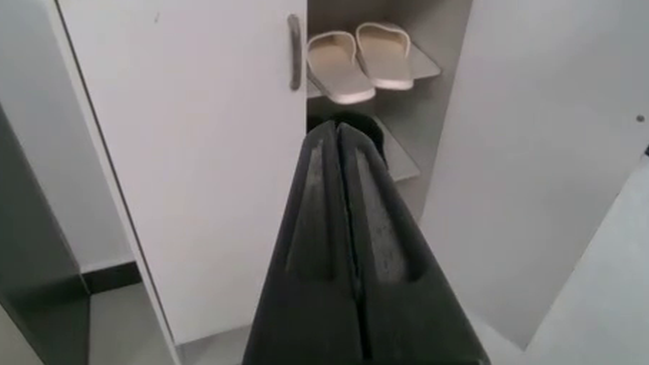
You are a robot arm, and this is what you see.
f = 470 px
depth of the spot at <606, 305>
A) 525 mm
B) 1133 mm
B
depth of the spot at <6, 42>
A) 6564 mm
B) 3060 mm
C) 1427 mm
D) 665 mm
D
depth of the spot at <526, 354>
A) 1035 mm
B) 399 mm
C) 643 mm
A
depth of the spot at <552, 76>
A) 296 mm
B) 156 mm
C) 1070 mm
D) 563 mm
D
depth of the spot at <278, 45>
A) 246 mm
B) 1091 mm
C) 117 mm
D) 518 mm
D
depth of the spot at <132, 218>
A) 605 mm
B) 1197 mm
A
